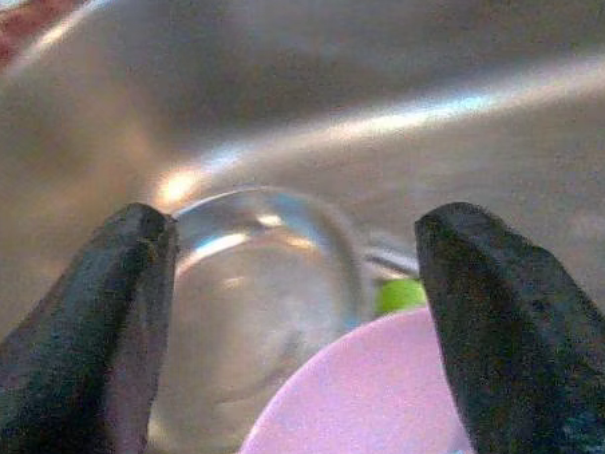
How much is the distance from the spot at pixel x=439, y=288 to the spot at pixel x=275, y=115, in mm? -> 235 mm
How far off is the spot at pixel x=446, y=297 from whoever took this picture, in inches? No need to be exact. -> 4 in
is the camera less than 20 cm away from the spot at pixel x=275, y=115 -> No
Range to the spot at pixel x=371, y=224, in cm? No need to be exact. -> 29 cm
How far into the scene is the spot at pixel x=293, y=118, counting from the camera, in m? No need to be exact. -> 0.32 m
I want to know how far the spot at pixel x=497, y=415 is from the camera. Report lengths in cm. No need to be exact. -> 8 cm
